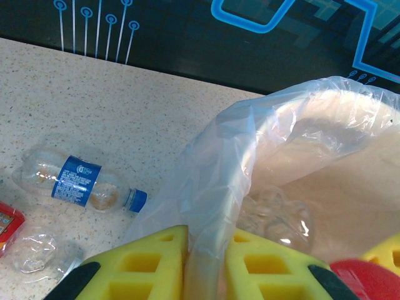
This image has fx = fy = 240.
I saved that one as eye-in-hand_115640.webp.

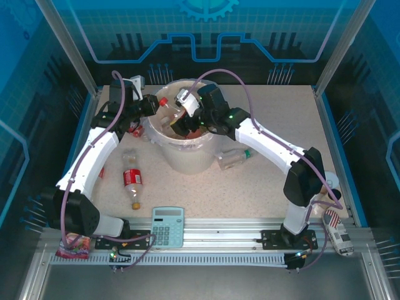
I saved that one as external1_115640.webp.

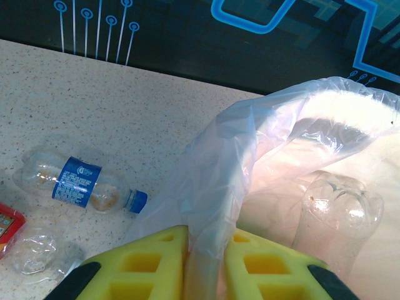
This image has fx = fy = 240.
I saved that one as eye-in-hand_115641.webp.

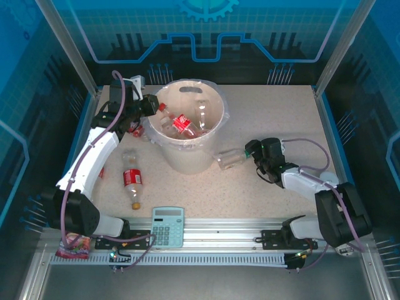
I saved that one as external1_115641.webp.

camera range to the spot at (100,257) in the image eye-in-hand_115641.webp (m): 0.066
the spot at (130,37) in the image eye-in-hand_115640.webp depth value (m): 0.427
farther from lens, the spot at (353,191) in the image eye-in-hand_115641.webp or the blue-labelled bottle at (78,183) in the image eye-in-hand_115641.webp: blue-labelled bottle at (78,183) in the image eye-in-hand_115641.webp
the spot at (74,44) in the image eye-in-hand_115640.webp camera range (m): 0.425
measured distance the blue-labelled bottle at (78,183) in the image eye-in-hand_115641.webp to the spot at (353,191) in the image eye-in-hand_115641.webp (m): 0.300
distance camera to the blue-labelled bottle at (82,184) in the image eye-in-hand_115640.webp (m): 0.294
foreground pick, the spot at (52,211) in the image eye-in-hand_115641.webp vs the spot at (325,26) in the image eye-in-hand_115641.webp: spot at (52,211) in the image eye-in-hand_115641.webp
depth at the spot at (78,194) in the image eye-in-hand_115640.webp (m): 0.295
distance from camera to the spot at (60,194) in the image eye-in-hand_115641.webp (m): 0.291
